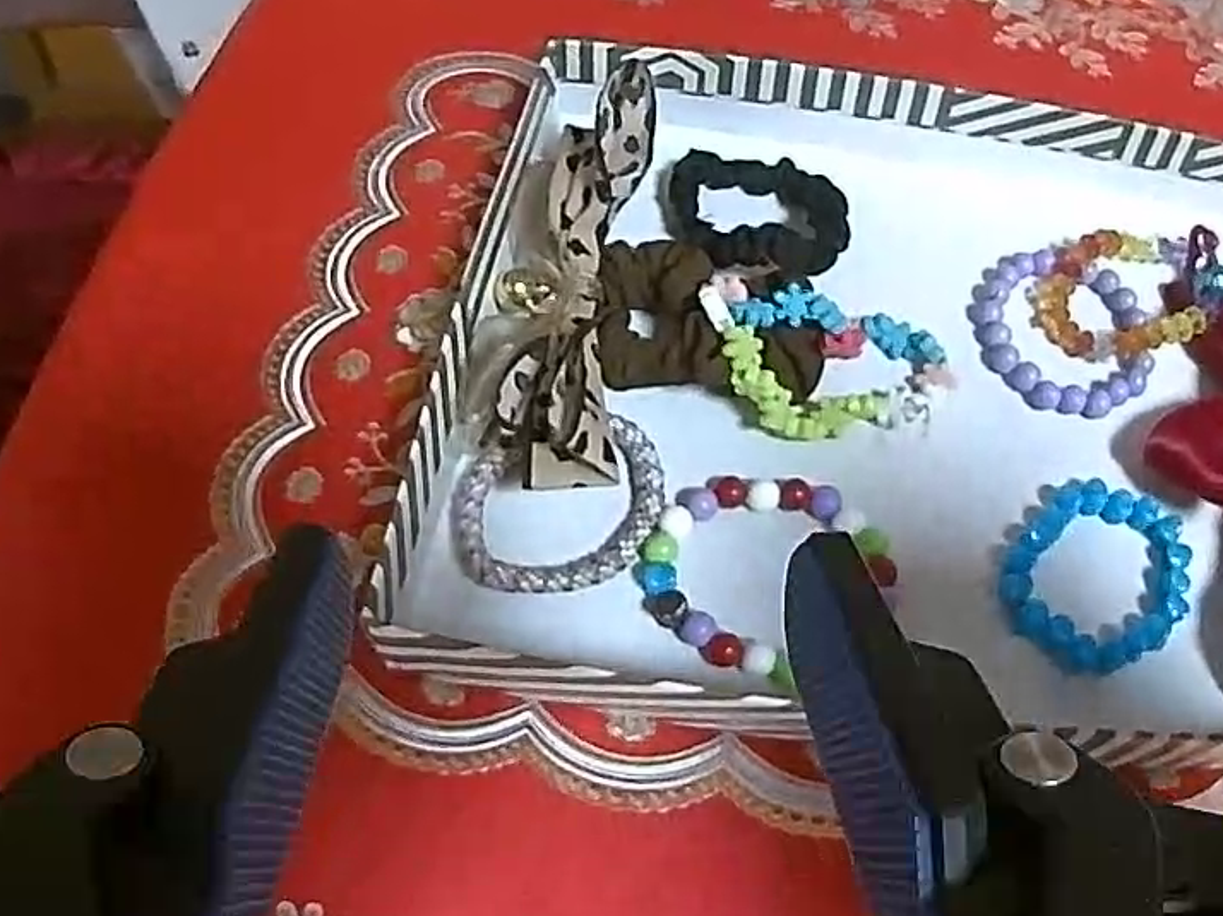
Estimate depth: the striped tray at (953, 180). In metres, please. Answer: 0.374 m from the camera.
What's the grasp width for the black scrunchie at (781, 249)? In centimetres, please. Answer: Around 6.3 cm across.
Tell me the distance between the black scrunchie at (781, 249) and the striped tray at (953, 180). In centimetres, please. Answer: Looks like 9.6 cm.
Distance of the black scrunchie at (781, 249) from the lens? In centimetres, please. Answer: I'd estimate 32.4 cm.
